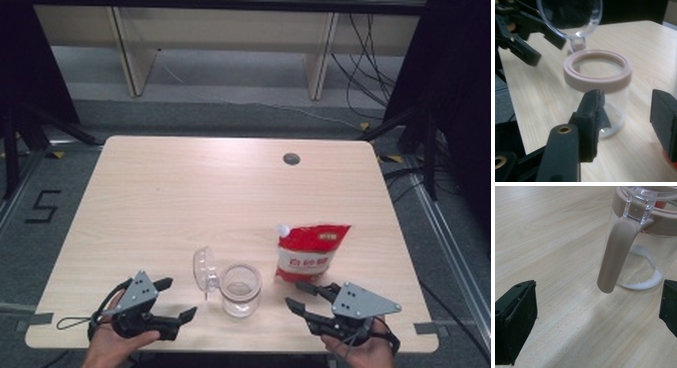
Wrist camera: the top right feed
Query: quick check: pixel (509,116) or the jar at (597,80) closer to cam?
Result: jar at (597,80)
Query: From where the camera is, is pixel (631,166) the more distant one compared to pixel (509,108)? Reply YES or NO.
Result: NO.
Query: Find which of pixel (624,63) and pixel (558,98) lies farther from the camera.
Result: pixel (558,98)
Query: Please verify whether the lens is less than 100 cm from pixel (637,35). Reply YES or NO.
Result: YES.
Query: How much distance lies between pixel (558,98) and the jar at (597,80), point to point? (in centimeters)
Result: 14.3
Query: what is distance of pixel (604,173) to the camera
(in centimeters)
Result: 18.4
